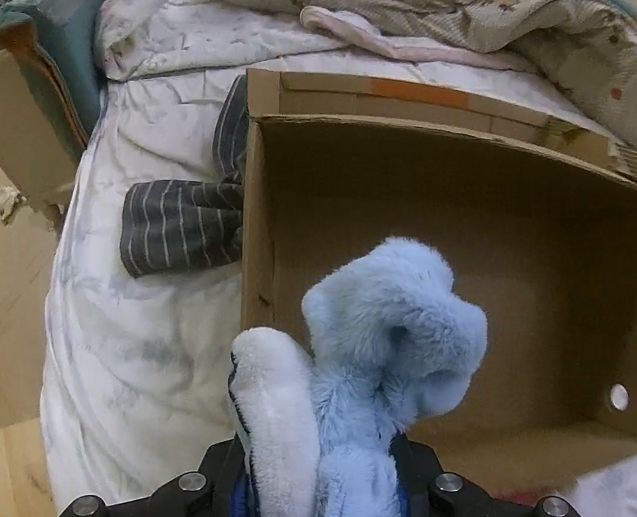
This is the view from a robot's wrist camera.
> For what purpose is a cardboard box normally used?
A cardboard box is normally used for storing or transporting items.
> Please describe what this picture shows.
The picture shows a gripper holding a fluffy light blue and white item over an open cardboard box, which rests on white bedding beside a dark grey striped cloth.
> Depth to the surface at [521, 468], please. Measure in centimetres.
16.5 cm
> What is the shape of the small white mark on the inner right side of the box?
The small white mark is roughly round.
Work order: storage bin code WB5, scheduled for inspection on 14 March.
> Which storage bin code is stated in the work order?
The storage bin code stated in the work order is WB5.
